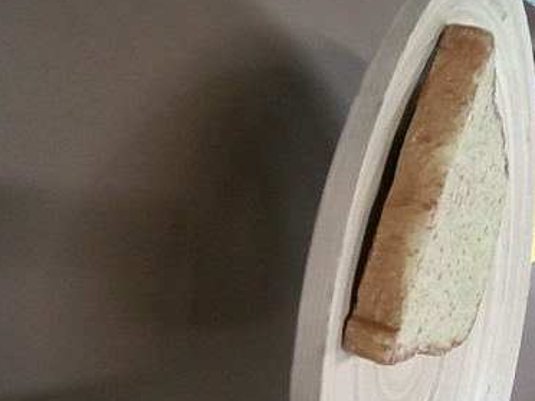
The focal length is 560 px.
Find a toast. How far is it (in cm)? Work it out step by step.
Location: (452, 222)
Opposite edges: (398, 363), (485, 30)
Apparent size = √((485 - 398)² + (363 - 30)²) = 344 px
Real size ≈ 11.7 cm
Depth = focal length · real size / apparent size = 560 · 11.7 / 344 = 19.0 cm
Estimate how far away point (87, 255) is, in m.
0.209
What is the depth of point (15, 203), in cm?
18.6
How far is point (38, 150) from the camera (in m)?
0.190
